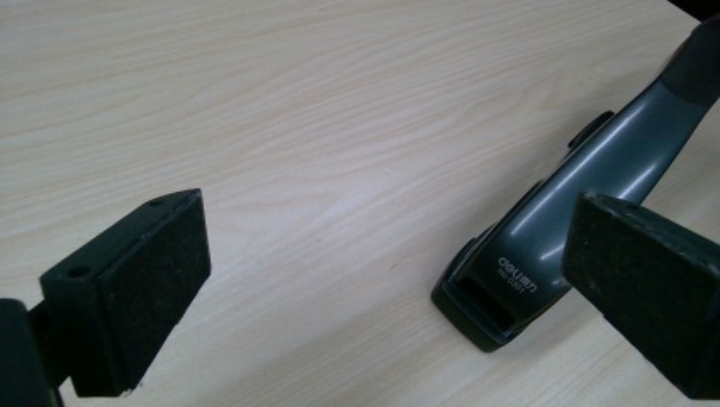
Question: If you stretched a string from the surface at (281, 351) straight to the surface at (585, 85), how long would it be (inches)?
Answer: ~13.6 inches

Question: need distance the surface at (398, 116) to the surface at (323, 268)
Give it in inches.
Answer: ~5.4 inches

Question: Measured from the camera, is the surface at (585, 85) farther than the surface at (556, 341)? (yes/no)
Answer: Yes

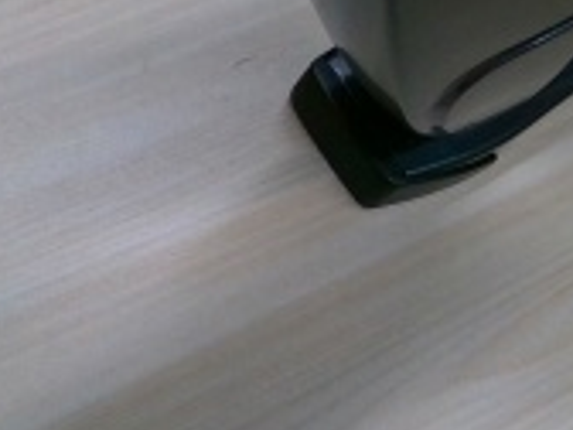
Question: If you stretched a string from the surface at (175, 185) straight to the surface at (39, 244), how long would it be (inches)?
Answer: ~1.6 inches

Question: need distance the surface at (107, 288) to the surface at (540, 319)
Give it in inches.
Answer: ~5.0 inches

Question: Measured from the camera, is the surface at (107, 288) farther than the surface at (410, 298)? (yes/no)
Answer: No

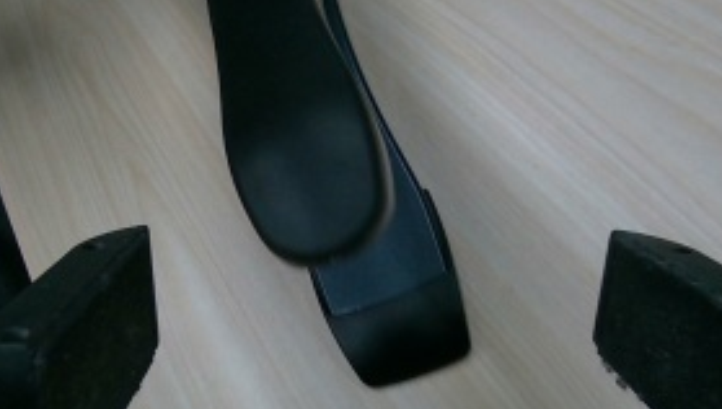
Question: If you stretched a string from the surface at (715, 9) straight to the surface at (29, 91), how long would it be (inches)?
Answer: ~12.6 inches

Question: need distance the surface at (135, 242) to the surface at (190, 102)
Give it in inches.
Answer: ~7.4 inches

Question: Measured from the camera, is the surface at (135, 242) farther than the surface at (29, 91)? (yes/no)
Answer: No

